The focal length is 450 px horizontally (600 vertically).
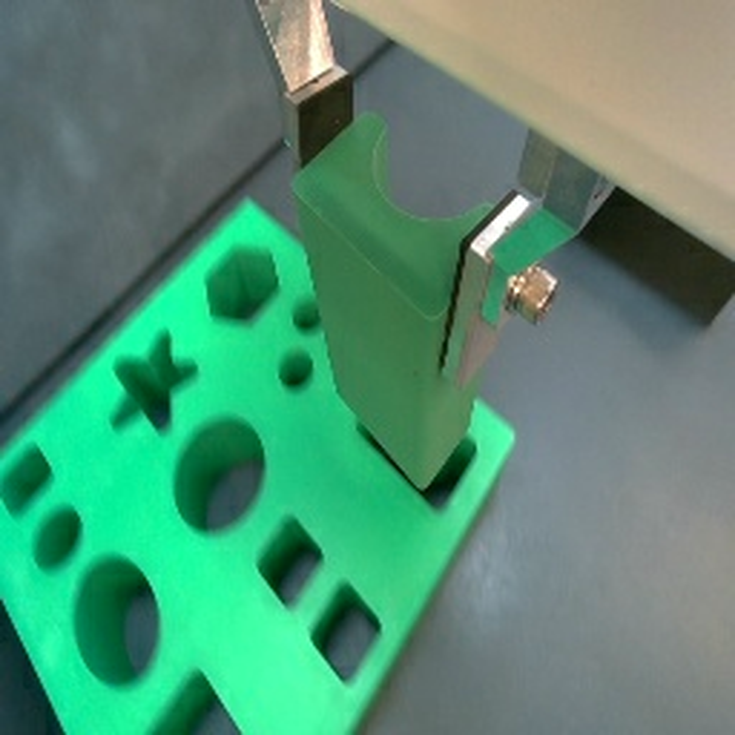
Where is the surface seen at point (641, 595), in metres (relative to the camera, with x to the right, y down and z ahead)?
(0.164, 0.098, 0.258)

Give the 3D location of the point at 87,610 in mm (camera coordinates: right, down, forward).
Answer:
(-146, 97, 240)

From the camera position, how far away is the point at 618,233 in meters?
0.337

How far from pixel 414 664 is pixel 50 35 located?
0.410m

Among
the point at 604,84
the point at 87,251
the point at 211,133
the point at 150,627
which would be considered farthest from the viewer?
the point at 211,133

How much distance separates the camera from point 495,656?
252mm

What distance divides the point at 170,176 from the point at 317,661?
318mm

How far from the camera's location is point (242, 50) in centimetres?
40.3

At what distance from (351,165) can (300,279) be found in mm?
170

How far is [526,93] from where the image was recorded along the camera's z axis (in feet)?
0.226

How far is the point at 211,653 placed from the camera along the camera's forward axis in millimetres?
218

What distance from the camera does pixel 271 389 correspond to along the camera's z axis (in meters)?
0.273

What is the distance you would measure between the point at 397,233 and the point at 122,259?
12.60 inches

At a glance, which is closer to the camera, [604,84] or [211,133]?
[604,84]

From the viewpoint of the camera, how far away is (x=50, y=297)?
34.4cm

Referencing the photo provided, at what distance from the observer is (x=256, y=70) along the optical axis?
1.356ft

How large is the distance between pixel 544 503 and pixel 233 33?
38.5 centimetres

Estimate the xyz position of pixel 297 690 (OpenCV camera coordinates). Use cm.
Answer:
(-2.9, 11.3, 21.0)

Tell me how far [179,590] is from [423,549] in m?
0.127

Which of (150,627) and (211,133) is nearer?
(150,627)

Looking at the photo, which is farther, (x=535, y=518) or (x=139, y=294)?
(x=139, y=294)

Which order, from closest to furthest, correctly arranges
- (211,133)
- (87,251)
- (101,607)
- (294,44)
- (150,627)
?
(294,44)
(101,607)
(150,627)
(87,251)
(211,133)

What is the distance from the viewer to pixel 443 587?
26.9 centimetres
